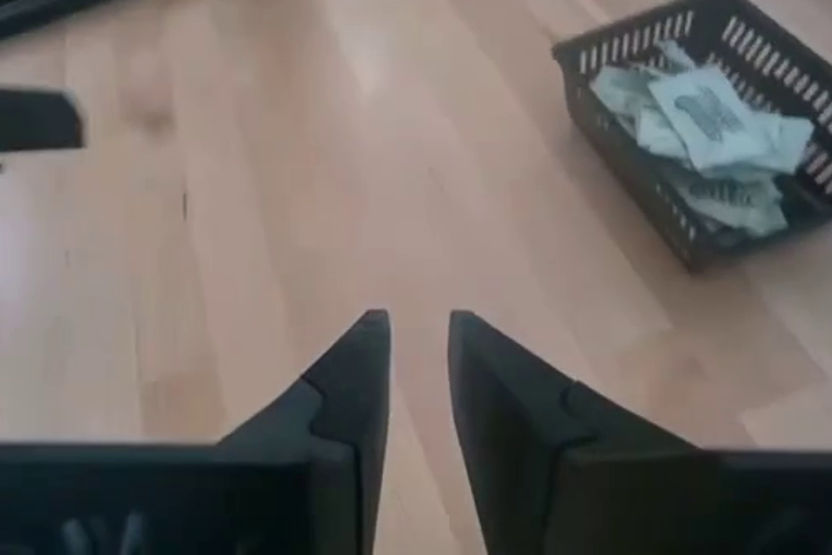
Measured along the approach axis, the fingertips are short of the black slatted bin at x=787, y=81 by 21.3 cm.
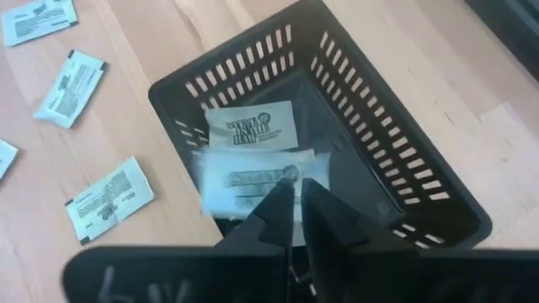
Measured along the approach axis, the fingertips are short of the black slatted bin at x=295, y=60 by 10.8 cm.
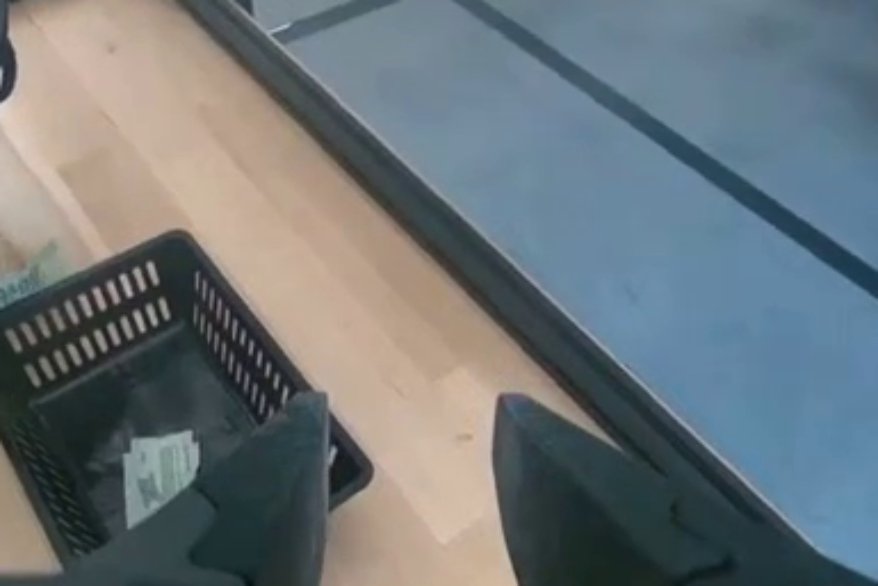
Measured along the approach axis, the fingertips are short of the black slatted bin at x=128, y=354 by 24.2 cm.
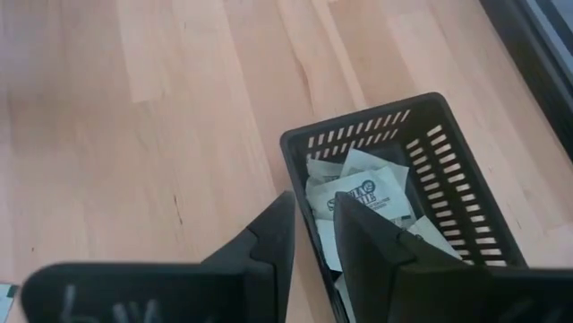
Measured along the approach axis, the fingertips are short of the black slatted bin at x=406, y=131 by 11.5 cm.
